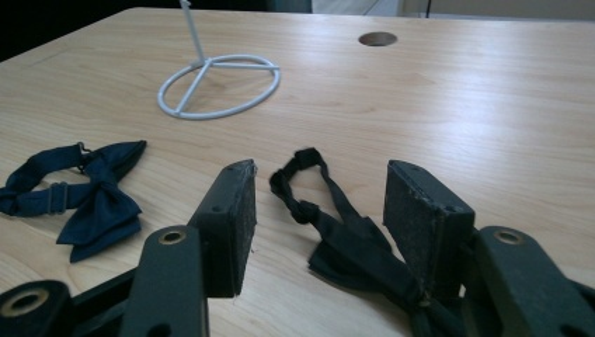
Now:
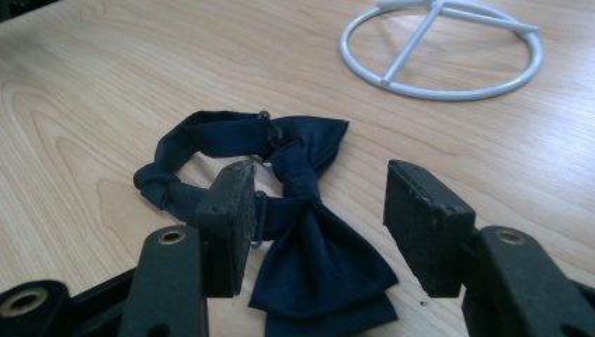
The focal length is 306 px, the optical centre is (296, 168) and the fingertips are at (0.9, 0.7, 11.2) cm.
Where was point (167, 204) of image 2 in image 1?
[16, 211]
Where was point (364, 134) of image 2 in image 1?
[158, 146]
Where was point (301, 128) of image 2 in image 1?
[114, 150]
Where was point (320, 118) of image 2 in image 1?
[129, 142]
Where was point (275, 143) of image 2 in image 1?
[89, 160]
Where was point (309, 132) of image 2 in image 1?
[118, 151]
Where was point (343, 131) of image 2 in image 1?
[141, 147]
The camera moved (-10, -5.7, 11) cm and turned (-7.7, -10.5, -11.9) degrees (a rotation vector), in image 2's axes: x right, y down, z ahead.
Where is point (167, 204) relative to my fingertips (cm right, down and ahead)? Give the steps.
Match in image 1: (16, 211)
Lens distortion: small
Corrected for the turn = (16, 211) rotated by (7.7, 10.5, 11.9) degrees = (106, 121)
Shift in y = 121 - 204 = -83 px
Pixels from centre = 121 - 168 = -47 px
Depth = (focal length × move down - pixels from centre × move ahead) / shift = (306 × (-5.7) - (-47) × 11) / (-83) = (-1744.2 - (-517)) / (-83) = -1227.2 / (-83) = 14.8 cm
Right of the camera = (x - centre x) × depth / focal length = (167 - 296) × 14.8 / 306 = -6.2 cm
Down from the camera = (y - centre y) × depth / focal length = (204 - 168) × 14.8 / 306 = 1.7 cm
Offset = (right, down, depth) - fingertips = (-6.2, 1.7, 14.8) - (0.9, 0.7, 11.2) = (-7.1, 1.0, 3.6) cm
Between the fingers? no
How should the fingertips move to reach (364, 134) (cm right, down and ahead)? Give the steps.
Match in image 1: (158, 146)
Lens distortion: small
Corrected for the turn = (158, 146) rotated by (7.7, 10.5, 11.9) degrees = (229, 85)
Shift in x = 229 - 364 = -135 px
Pixels from centre = 229 - 296 = -67 px
Depth = (focal length × move right - pixels from centre × move ahead) / shift = (306 × (-10) - (-67) × 11) / (-135) = (-3060 - (-737)) / (-135) = -2323 / (-135) = 17.2 cm
Right of the camera = (x - centre x) × depth / focal length = (364 - 296) × 17.2 / 306 = 3.8 cm
Down from the camera = (y - centre y) × depth / focal length = (134 - 168) × 17.2 / 306 = -1.9 cm
Offset = (right, down, depth) - fingertips = (3.8, -1.9, 17.2) - (0.9, 0.7, 11.2) = (2.9, -2.6, 6.0) cm
Between the fingers? no
